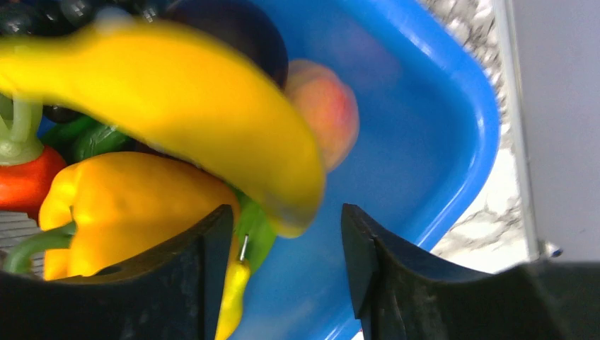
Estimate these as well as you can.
Is pixel (228, 173) less than 2 inches away from where the picture was taken? No.
Estimate the true distance between pixel (339, 135) and pixel (184, 76). Use inches. 3.6 inches.
which one is more distant pixel (339, 135) or pixel (555, 115) Pixel (555, 115).
I'd like the distance from the camera to pixel (337, 70). Use inches. 6.2 inches.
From where this photo was taken, how far away is pixel (184, 76)? Use inches. 3.9 inches.
